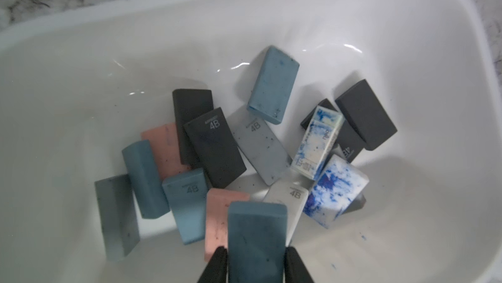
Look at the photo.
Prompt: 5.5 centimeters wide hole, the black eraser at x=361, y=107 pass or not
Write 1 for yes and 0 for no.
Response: 1

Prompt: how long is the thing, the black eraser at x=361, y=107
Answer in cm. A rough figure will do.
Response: 4 centimeters or so.

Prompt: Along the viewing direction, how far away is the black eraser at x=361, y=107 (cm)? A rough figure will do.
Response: 15 centimeters or so.

